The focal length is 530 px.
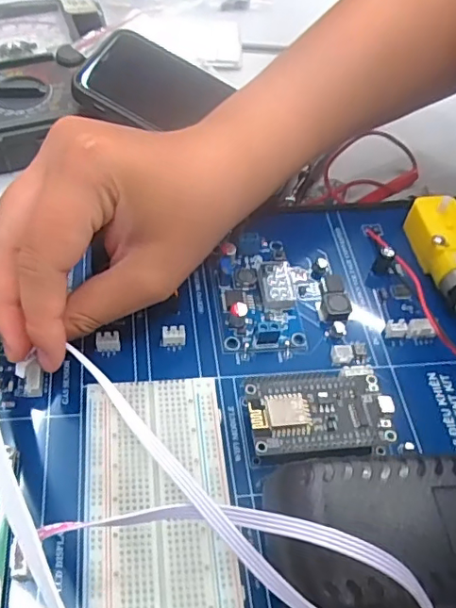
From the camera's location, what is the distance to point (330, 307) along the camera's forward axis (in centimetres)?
25.8

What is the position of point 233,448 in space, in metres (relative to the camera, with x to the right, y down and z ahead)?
(0.002, 0.061, 0.220)

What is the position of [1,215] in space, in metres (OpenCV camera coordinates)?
(-0.086, -0.034, 0.193)

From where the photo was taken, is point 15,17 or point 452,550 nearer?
point 452,550

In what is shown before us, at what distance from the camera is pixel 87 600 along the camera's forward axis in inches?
6.82

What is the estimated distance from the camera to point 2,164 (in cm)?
33.7

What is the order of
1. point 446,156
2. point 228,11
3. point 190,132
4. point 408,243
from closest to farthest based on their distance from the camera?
point 190,132, point 408,243, point 446,156, point 228,11

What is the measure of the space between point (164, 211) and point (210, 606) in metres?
0.142

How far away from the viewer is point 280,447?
208 mm

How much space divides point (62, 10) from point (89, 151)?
0.940ft

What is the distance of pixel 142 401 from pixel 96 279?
0.178ft

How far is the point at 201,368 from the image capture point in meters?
0.238

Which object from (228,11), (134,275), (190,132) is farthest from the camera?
(228,11)

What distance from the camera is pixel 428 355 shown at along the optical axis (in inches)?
10.06

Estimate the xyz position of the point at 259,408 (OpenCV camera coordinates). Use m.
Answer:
(0.012, 0.043, 0.216)

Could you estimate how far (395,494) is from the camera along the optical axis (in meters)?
0.180

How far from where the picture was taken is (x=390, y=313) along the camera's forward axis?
10.51 inches

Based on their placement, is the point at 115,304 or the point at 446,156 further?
the point at 446,156

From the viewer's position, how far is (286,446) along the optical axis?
208mm

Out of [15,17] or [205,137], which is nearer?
[205,137]

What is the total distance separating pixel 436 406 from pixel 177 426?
116 mm

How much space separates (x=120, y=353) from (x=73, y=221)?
0.076m

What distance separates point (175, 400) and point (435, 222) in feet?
0.532
